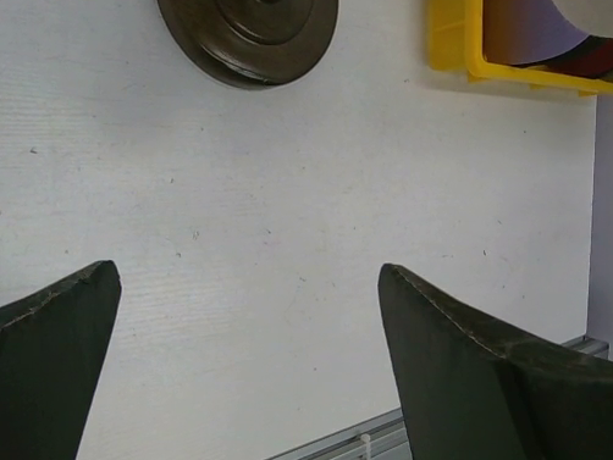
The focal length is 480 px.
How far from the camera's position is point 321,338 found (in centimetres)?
44.5

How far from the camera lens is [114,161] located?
316 mm

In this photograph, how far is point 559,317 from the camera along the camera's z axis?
2.347 ft

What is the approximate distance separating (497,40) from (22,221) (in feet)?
1.455

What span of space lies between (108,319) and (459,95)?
48.9cm

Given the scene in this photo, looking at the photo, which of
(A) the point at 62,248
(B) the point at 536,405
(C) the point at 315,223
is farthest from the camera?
(C) the point at 315,223

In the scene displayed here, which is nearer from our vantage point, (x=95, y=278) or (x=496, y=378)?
(x=496, y=378)

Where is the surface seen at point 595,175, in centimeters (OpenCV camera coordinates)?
(44.5, -8.5, 77.5)

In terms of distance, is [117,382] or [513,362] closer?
[513,362]

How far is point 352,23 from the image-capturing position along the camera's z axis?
43.4 cm

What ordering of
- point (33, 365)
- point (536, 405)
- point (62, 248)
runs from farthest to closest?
point (62, 248) > point (33, 365) > point (536, 405)

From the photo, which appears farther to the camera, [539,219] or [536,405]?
[539,219]

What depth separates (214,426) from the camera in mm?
384

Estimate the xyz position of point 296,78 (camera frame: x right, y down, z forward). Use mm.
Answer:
(-9, -120, 378)

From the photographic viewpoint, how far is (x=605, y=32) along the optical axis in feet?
0.592

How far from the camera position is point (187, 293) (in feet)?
1.176

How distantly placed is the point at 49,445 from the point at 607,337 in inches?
34.61

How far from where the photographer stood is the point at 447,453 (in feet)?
0.320

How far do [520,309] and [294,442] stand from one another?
0.370 m

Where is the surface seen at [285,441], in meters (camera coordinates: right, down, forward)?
(-0.020, 0.189, 0.430)

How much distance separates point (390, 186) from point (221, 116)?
0.638 feet

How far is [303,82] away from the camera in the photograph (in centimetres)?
40.7

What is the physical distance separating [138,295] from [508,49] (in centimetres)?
40.6
